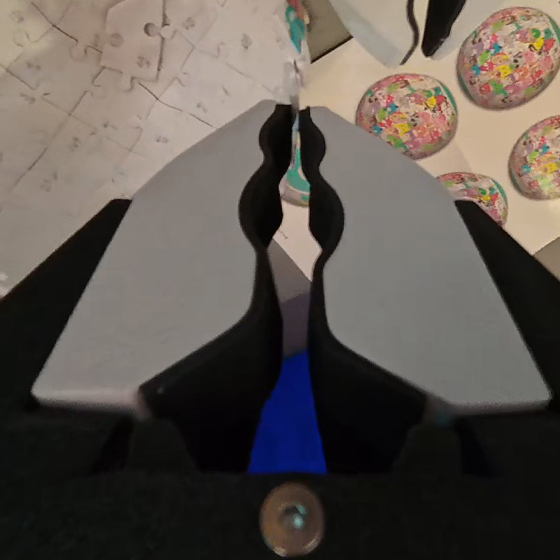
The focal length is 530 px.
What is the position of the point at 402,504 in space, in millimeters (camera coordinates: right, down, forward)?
(12, 20, 57)

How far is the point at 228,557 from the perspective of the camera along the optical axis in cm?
5.4

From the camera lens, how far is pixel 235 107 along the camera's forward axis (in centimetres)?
19.9

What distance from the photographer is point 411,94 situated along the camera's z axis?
0.712ft

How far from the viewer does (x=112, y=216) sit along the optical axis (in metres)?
0.09

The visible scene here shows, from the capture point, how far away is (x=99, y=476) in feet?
0.21

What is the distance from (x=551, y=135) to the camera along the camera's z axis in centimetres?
23.1

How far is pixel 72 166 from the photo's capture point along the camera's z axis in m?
0.20

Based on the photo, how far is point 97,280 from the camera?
8.1 cm

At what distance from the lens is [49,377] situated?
0.07 meters
